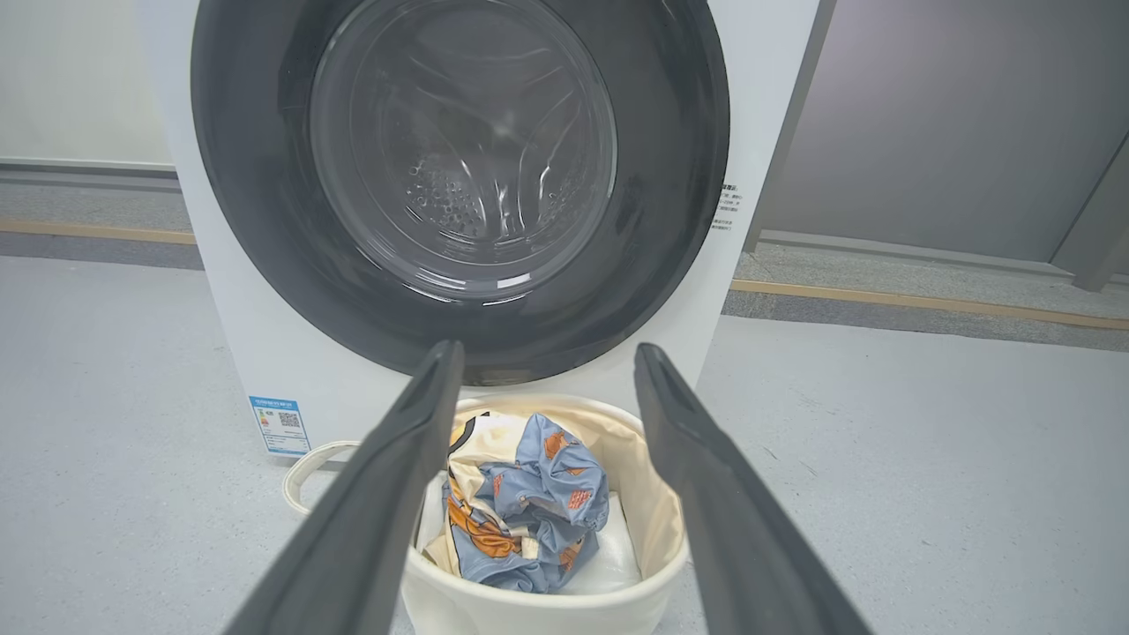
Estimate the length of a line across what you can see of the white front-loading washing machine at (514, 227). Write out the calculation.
Physical span ~ 60.1 cm
Edges: (193, 227), (747, 227)
Span in pixels = 747 - 193 = 554 px
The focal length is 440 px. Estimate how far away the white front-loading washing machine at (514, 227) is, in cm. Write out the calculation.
Depth = focal length * physical span / span in pixels = 440 * 60.1 / 554 = 47.7 cm
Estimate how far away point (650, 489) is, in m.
0.483
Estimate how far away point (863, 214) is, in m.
1.503
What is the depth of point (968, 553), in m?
0.639
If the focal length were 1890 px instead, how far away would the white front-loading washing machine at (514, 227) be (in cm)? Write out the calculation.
Depth = focal length * physical span / span in pixels = 1890 * 60.1 / 554 = 205.0 cm
